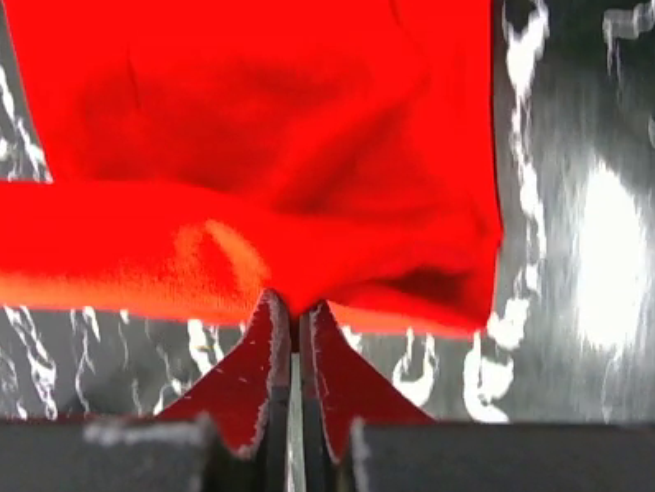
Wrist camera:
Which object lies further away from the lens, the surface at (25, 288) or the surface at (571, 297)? I think the surface at (571, 297).
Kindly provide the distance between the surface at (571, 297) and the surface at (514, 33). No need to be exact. Somewhere around 12 centimeters.
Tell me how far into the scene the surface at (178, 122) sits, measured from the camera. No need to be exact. I'd estimate 32 centimeters.
